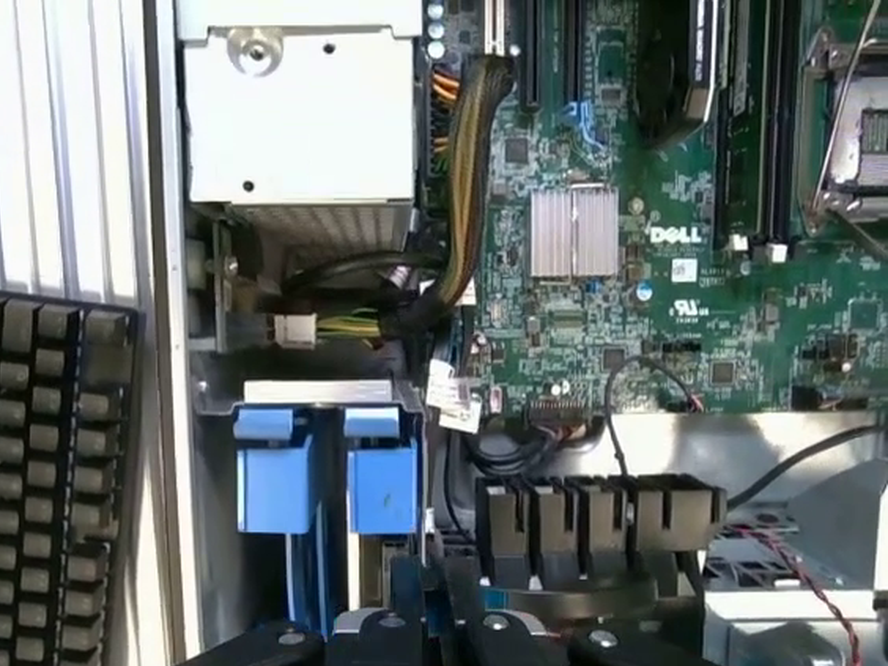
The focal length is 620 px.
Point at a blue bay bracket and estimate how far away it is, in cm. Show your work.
Location: (381, 457)
Edges: (380, 408), (385, 534)
Apparent span = sqrt((385 - 380)^2 + (534 - 408)^2) = 126 px
Physical span ≈ 3.9 cm
Depth = focal length * physical span / apparent span = 620 * 3.9 / 126 = 19.2 cm
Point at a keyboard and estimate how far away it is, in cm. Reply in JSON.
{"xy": [8, 452], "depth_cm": 31.5}
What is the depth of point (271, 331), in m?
0.208
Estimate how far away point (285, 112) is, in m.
0.169
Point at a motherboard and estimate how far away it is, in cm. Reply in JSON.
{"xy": [647, 232], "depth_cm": 31.8}
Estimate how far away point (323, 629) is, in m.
0.237
